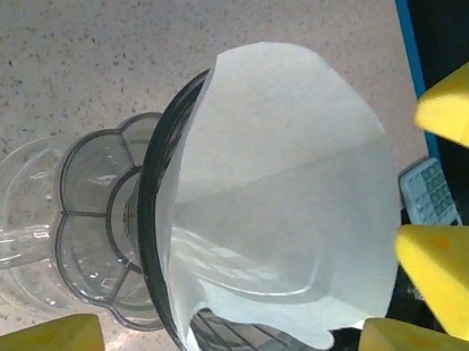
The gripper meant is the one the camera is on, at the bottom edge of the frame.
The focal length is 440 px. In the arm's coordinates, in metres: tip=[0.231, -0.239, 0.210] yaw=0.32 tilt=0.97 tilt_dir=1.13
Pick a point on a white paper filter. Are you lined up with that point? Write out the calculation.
White paper filter: at (278, 206)
Going straight down, the gripper lands at: (158, 325)
Offset right in the picture ≈ 0.064 m
Offset up in the picture ≈ 0.036 m
Picture right, in the arm's axes = (cos(yaw), sin(yaw)) = (cos(0.32), sin(0.32)) = (0.949, 0.315)
Picture up, in the arm's axes = (-sin(yaw), cos(yaw)) = (-0.315, 0.949)
Move = offset right · picture right + offset up · picture up = 0.064 · (0.949, 0.315) + 0.036 · (-0.315, 0.949) = (0.049, 0.054) m
Target = tip + move = (0.231, -0.239) + (0.049, 0.054) = (0.280, -0.185) m
Length of the move = √(0.049² + 0.054²) = 0.073 m
Lined up (within 0.02 m)? 0.073 ≥ 0.02, so no
